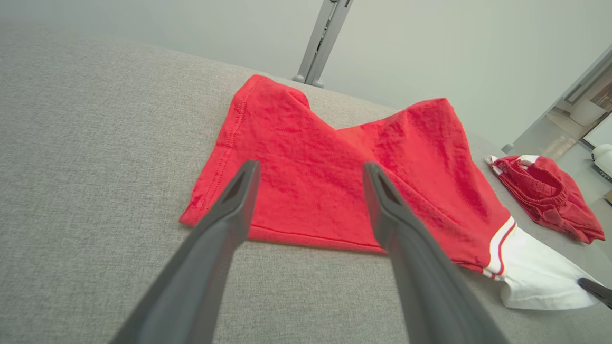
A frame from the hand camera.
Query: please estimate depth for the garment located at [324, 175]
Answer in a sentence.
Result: Its depth is about 24.7 centimeters.
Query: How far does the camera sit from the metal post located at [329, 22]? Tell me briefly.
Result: 70.7 centimeters from the camera.
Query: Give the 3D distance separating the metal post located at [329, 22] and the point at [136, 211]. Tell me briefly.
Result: ~71.8 centimeters
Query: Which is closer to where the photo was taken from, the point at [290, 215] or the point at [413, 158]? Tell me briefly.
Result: The point at [290, 215], I think.
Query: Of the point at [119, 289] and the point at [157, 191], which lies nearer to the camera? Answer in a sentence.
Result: That would be the point at [119, 289].
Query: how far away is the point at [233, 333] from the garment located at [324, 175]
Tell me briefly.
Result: Best guess: 14.3 centimeters.
